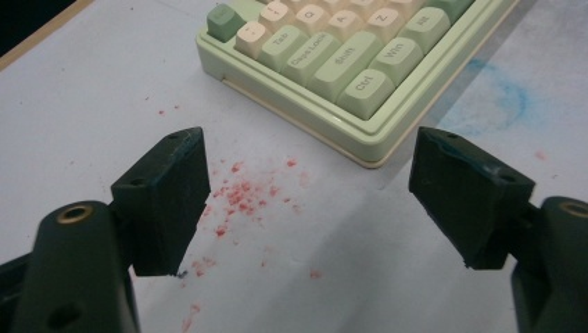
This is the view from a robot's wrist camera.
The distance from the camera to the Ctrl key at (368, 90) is 13.3 cm.
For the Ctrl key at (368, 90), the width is 2.2 cm.
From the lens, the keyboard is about 14.3 cm away.
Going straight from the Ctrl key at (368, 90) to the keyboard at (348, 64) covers 1.9 cm.
